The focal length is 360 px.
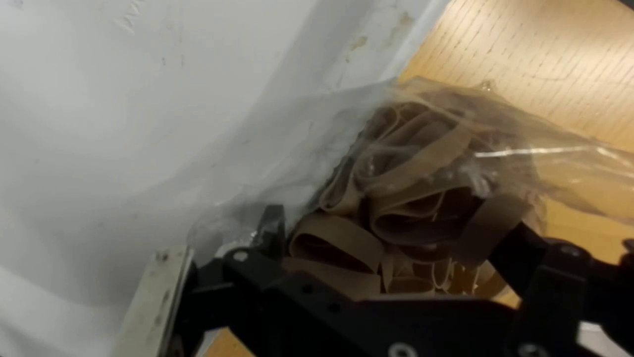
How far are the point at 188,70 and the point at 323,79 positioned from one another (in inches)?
2.28

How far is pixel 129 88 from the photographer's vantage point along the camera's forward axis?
15.7 cm

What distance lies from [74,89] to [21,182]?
0.161 feet

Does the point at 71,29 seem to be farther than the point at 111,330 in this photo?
No

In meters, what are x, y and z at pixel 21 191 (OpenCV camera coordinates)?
(-0.133, 0.005, 0.164)

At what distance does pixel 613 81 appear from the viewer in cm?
30.1

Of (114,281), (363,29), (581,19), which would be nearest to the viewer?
(363,29)

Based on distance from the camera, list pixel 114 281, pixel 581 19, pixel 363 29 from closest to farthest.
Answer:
pixel 363 29 < pixel 114 281 < pixel 581 19

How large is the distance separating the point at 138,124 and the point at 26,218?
0.226ft

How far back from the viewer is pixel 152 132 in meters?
0.162

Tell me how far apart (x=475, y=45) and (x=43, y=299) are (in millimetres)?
329

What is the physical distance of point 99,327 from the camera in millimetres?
179

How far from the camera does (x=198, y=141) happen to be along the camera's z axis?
16.3cm

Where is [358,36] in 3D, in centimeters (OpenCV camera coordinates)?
(1.6, -5.6, 14.1)

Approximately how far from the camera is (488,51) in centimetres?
29.5

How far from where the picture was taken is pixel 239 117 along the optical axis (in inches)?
6.31

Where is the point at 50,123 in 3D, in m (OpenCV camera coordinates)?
(-0.116, -0.024, 0.158)

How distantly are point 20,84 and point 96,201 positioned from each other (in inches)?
2.24

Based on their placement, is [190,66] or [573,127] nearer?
[190,66]

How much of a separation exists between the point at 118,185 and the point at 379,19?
13.4cm

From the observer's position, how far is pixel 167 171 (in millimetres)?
166

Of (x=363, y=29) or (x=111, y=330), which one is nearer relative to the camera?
(x=363, y=29)

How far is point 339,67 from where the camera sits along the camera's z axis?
14.5 cm
